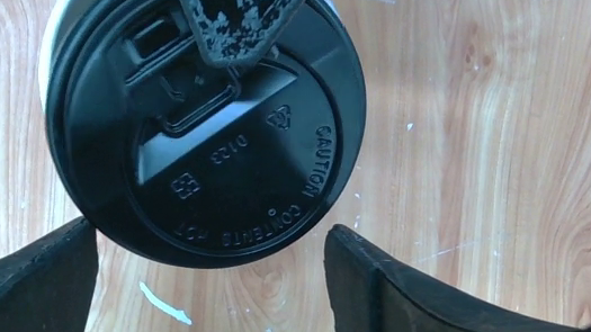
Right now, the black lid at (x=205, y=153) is 3.4 centimeters from the gripper tips.
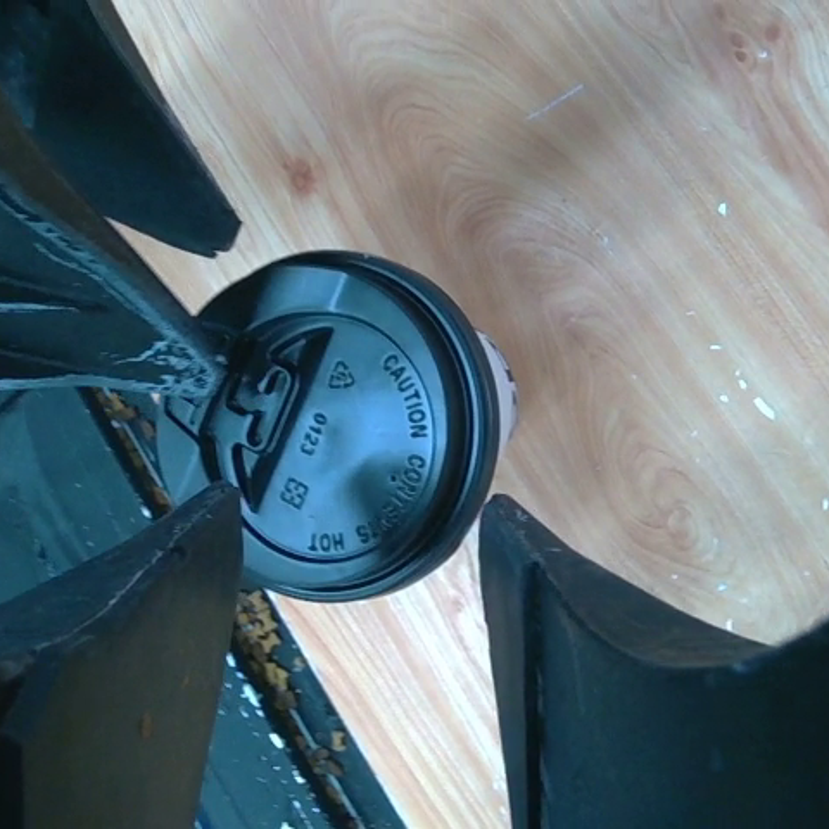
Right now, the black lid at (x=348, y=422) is 3.2 centimeters from the gripper tips.
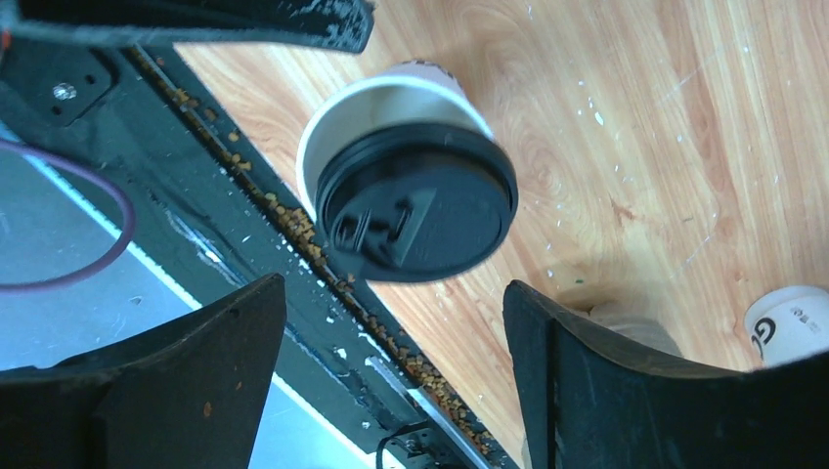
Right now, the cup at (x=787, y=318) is 32.1 centimeters from the gripper tips.
